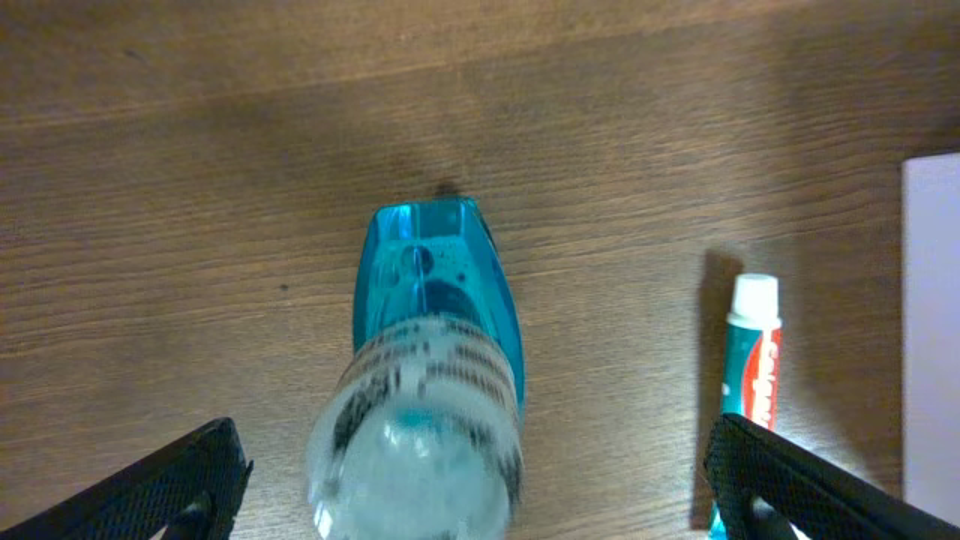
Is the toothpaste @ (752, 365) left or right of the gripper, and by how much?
12.8 centimetres to the right to line up with the toothpaste @ (752, 365).
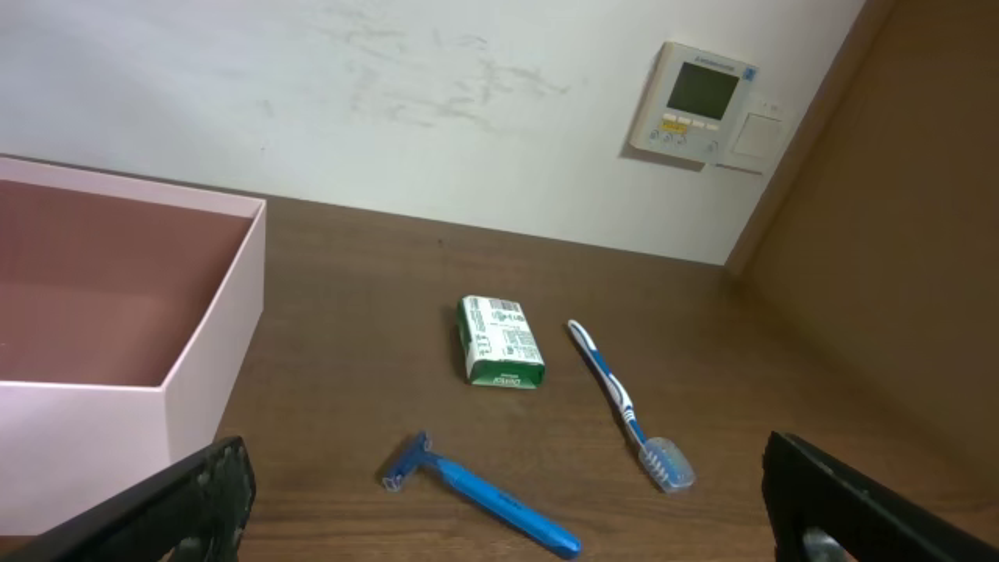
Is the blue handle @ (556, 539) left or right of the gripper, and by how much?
3.3 centimetres to the right to line up with the blue handle @ (556, 539).
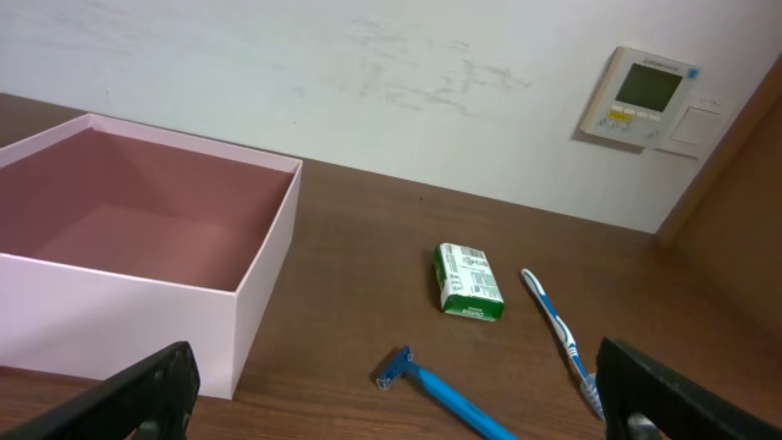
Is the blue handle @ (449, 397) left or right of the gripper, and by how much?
4.3 centimetres to the right to line up with the blue handle @ (449, 397).
